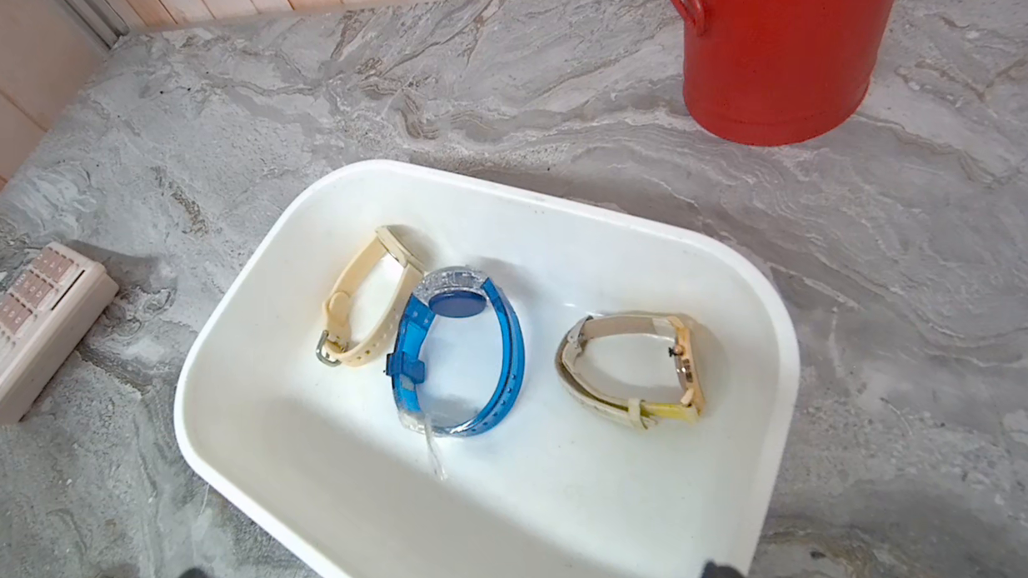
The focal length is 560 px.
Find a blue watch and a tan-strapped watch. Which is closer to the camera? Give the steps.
Blue watch: at (453, 291), depth ~ 28.1 cm
Tan-strapped watch: at (636, 412), depth ~ 23.7 cm
Depths: 23.7 < 28.1
Answer: tan-strapped watch
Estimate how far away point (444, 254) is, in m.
0.328
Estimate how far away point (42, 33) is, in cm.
62.4
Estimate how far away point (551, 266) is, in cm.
28.2
